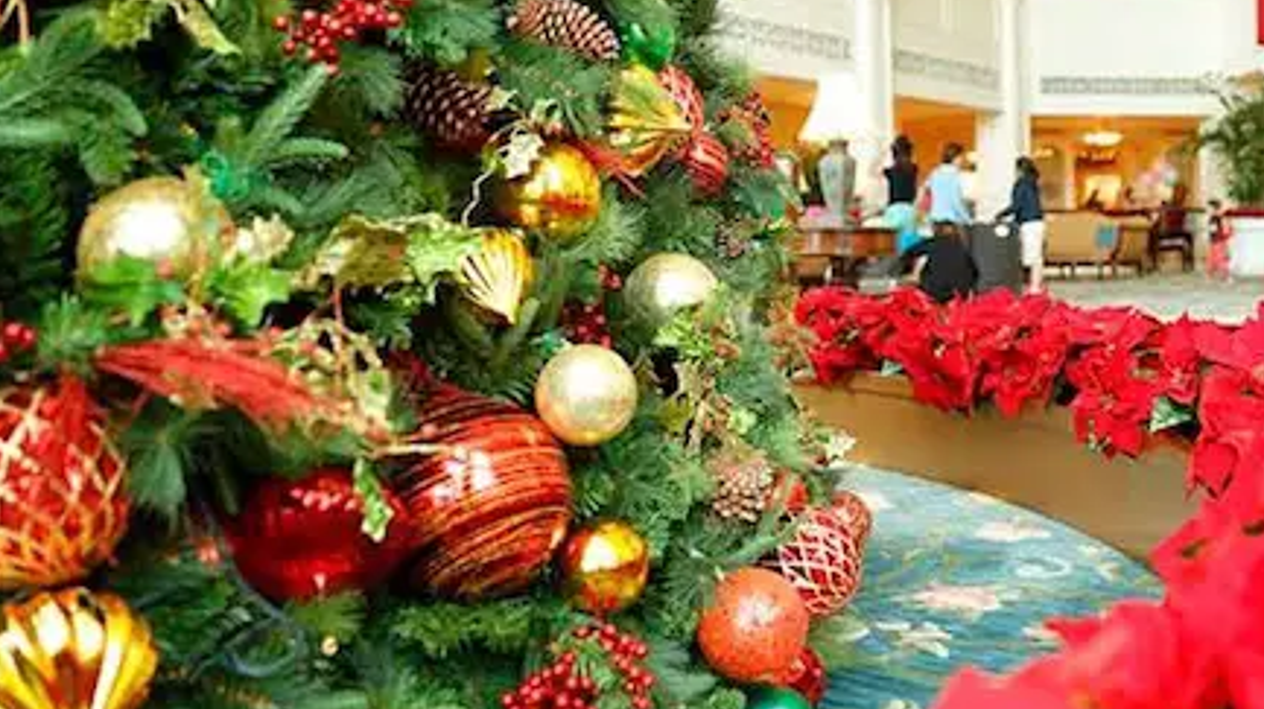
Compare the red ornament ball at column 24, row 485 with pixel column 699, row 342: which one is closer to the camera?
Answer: red ornament ball at column 24, row 485
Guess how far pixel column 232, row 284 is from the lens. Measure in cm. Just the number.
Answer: 113.9
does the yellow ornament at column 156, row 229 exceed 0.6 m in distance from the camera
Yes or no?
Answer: Yes.
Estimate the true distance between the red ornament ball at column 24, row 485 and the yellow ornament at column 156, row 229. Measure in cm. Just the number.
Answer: 19.1
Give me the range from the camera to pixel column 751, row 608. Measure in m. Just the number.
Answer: 1.575
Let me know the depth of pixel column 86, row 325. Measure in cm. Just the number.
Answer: 108.9
